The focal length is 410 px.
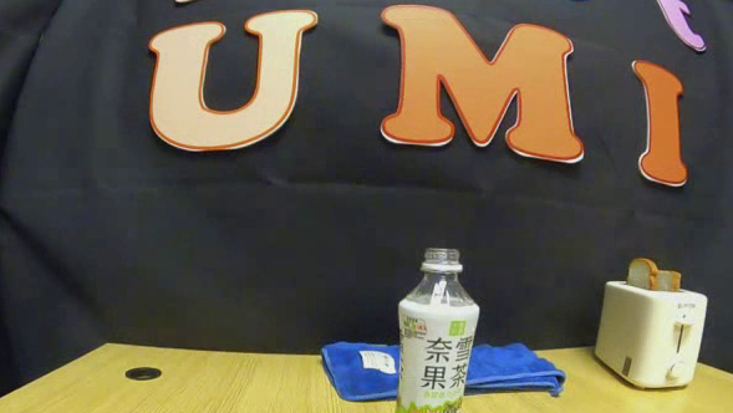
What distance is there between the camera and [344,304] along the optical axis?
651 mm

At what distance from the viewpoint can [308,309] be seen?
2.120ft

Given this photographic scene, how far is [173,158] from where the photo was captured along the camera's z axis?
0.647 metres

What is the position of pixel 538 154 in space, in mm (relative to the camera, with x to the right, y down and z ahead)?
(307, -117, 669)

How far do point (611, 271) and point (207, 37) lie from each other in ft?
3.084

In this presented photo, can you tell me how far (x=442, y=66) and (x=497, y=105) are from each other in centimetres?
11.9

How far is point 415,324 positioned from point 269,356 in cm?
44.2

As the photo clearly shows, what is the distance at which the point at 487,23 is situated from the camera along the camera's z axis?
2.232 ft

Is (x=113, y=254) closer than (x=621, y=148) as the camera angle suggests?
Yes

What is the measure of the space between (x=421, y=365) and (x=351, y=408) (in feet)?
0.748

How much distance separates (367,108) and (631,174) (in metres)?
0.550

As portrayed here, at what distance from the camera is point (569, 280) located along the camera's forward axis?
2.254 feet

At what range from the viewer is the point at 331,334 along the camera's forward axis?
0.648 metres

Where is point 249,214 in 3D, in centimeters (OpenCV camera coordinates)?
(-19.4, 1.2, 64.7)

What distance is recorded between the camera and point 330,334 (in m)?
0.648

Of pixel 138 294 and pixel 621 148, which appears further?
pixel 621 148

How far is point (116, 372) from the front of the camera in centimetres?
45.7

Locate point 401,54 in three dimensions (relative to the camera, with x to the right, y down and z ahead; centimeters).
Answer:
(6.7, -30.9, 65.9)

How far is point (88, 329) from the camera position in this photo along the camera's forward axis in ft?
1.953

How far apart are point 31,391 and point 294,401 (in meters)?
0.373
